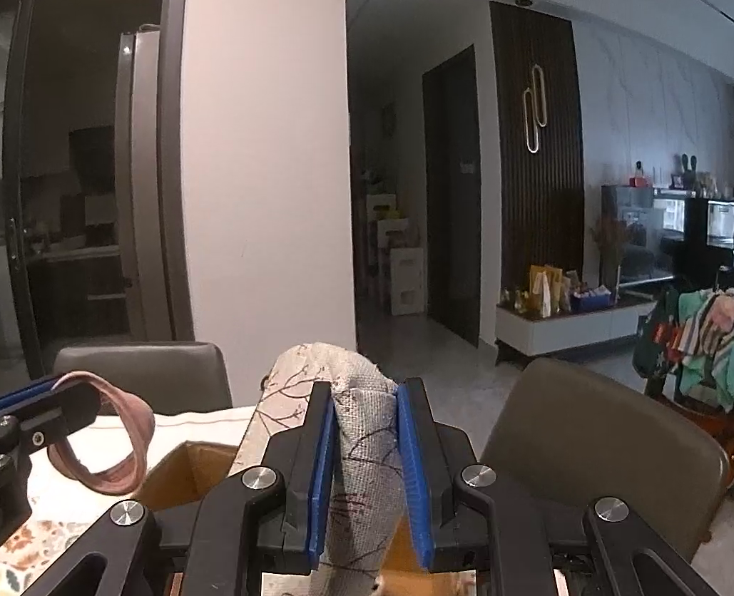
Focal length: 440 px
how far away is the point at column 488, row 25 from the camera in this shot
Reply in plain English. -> Looks like 228 centimeters.
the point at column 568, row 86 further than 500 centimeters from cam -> no
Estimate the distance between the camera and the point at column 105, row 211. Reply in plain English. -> 158 centimeters.
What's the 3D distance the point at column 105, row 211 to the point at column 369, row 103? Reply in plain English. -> roughly 316 centimeters
